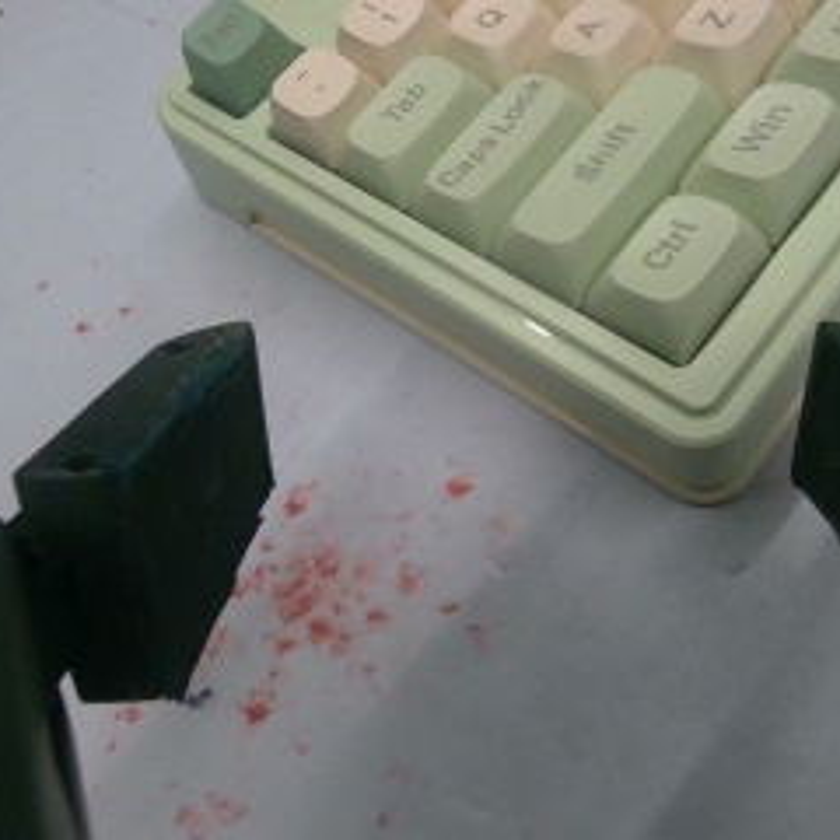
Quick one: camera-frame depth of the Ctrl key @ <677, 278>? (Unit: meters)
Looks like 0.104 meters.
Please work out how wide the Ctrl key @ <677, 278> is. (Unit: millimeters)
Best guess: 23 millimeters.
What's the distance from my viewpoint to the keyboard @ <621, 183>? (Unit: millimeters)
Around 113 millimeters.
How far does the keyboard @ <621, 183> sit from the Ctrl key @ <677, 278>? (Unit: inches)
0.7 inches
